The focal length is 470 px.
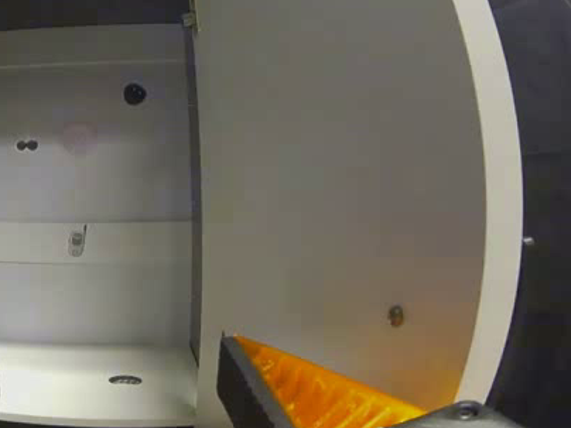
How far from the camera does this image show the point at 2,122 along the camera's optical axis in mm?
638

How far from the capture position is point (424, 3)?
0.345 feet

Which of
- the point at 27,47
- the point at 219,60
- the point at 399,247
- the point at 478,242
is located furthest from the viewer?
the point at 27,47

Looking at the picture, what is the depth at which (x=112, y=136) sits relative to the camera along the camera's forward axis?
714mm

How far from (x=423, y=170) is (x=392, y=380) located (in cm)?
6.8

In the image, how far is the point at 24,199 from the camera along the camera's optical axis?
26.21 inches

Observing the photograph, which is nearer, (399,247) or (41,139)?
(399,247)

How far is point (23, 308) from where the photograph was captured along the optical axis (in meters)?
0.676

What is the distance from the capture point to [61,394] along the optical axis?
0.508 metres

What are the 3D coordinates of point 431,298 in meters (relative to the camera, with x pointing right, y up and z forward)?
(0.040, -0.026, 0.115)

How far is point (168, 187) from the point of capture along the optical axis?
758mm

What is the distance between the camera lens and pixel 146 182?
74.3cm

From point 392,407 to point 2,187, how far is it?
74.3cm

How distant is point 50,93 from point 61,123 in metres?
0.064

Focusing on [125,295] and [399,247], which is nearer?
[399,247]

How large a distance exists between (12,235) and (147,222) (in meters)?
0.237

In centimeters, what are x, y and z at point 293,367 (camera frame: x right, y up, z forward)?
(0.6, -5.3, 13.3)
